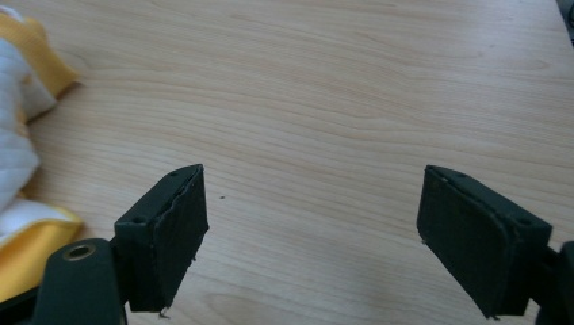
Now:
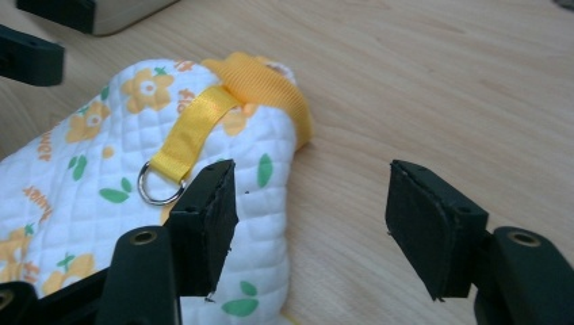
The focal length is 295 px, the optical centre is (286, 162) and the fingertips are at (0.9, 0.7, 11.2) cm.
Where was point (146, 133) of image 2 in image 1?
out of view
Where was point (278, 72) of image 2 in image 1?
[2, 13]
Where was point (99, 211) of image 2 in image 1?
out of view
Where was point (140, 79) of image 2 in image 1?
out of view
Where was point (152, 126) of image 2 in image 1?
out of view
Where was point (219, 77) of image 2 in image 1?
out of view
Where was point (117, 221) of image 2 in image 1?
out of view
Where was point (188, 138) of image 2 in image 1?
out of view
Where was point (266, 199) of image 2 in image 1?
out of view
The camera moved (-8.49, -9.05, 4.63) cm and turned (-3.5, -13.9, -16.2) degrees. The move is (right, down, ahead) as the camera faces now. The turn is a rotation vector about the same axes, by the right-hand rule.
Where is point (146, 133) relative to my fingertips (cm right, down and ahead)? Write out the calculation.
Same point in image 1: out of view, so can't triangulate
Estimated depth ≈ 14.5 cm
Right of the camera = (x − centre x) × depth ÷ focal length = (146 − 286) × 14.5 ÷ 295 = -6.9 cm
Down from the camera = (y − centre y) × depth ÷ focal length = (133 − 162) × 14.5 ÷ 295 = -1.4 cm
From the fingertips = (right, down, depth) − fingertips = (-6.9, -1.4, 14.5) − (0.9, 0.7, 11.2) = (-7.8, -2.1, 3.3) cm
Would the fingertips close on that exact spot? no
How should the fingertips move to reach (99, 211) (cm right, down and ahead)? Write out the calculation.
Same point in image 1: out of view, so can't triangulate
Estimated depth ≈ 13.4 cm
Right of the camera = (x − centre x) × depth ÷ focal length = (99 − 286) × 13.4 ÷ 295 = -8.5 cm
Down from the camera = (y − centre y) × depth ÷ focal length = (211 − 162) × 13.4 ÷ 295 = 2.2 cm
From the fingertips = (right, down, depth) − fingertips = (-8.5, 2.2, 13.4) − (0.9, 0.7, 11.2) = (-9.4, 1.5, 2.2) cm
Would the fingertips close on that exact spot? no
